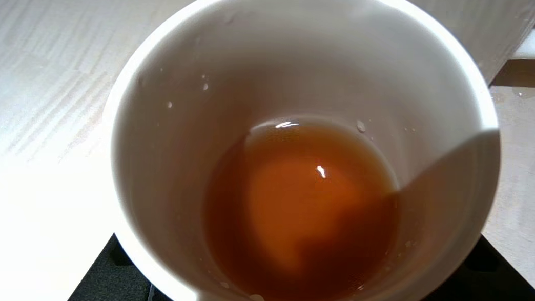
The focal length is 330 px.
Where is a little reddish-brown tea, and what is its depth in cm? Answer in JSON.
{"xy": [301, 214], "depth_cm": 11.3}
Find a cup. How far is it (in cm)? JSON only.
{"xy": [196, 97], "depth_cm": 8.7}
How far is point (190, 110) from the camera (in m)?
0.088
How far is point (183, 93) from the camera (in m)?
0.082
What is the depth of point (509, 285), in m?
0.069
